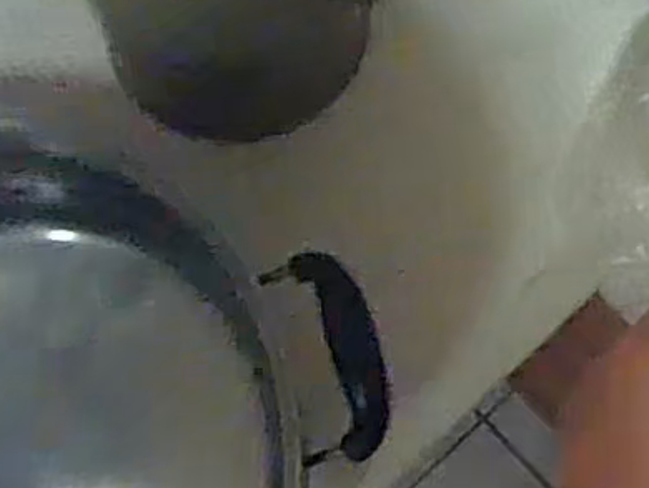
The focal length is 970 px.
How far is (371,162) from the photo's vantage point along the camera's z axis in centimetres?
62.2

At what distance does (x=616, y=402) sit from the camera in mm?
387

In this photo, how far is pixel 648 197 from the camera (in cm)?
49.4

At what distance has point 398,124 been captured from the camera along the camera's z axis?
0.623 m

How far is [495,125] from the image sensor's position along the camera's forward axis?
0.636m

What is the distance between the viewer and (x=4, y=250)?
0.651 m

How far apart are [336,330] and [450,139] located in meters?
0.269

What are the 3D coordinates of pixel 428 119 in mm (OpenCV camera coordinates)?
(68, -81, 627)

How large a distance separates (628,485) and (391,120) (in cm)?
31.0

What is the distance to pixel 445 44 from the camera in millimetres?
622

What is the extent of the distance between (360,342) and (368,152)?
24.3 cm

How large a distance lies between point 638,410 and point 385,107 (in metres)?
0.295

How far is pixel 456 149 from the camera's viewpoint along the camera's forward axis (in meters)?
0.634

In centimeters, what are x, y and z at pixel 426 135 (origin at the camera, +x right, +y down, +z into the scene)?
(6.7, -7.1, 62.9)

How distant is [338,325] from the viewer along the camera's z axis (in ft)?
1.305

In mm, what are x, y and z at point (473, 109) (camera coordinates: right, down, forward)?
(99, -89, 634)
